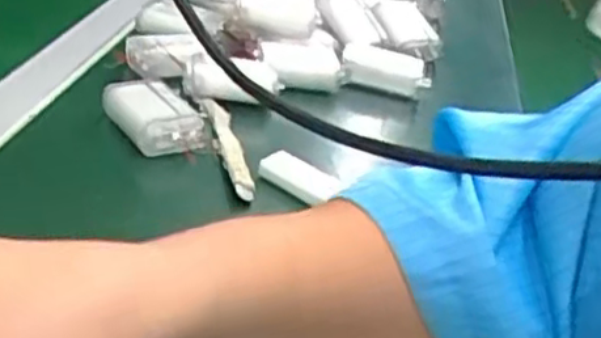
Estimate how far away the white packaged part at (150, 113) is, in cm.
48.8
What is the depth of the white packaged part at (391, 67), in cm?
61.4
